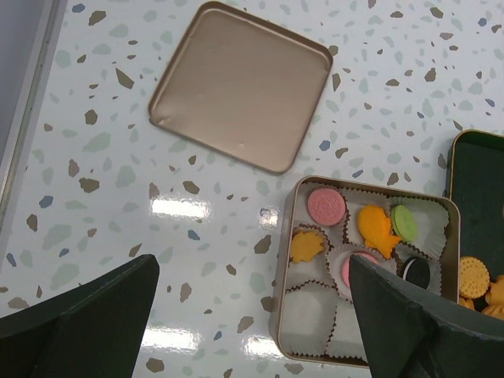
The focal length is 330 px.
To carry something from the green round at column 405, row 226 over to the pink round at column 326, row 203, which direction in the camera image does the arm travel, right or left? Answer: left
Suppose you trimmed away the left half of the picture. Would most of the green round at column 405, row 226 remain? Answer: yes
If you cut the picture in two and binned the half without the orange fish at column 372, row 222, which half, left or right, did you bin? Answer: left
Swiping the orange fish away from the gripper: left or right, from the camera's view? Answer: right
